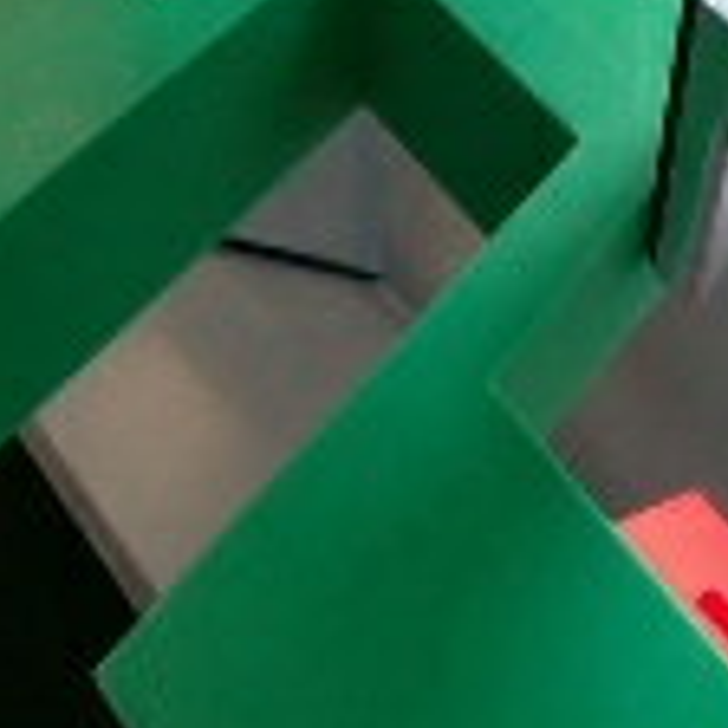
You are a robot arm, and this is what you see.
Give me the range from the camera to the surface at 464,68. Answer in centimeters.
Approximately 19.7 cm.
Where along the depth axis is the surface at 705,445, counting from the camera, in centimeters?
Around 54.1 cm.
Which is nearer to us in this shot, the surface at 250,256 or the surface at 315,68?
Closer: the surface at 315,68
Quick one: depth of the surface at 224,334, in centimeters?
It's about 42.5 cm away.
